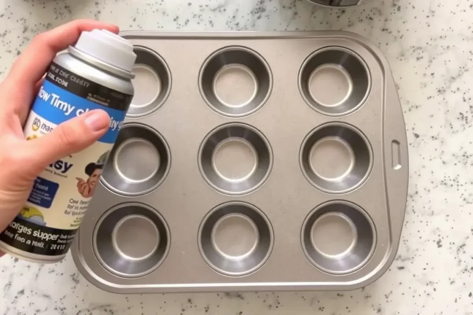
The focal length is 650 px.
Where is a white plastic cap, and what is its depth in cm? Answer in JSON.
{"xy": [107, 48], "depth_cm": 46.0}
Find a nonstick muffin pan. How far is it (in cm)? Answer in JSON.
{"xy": [250, 168], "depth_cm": 65.5}
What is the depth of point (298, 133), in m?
0.61
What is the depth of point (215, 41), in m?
0.60
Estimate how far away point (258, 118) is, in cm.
60.9
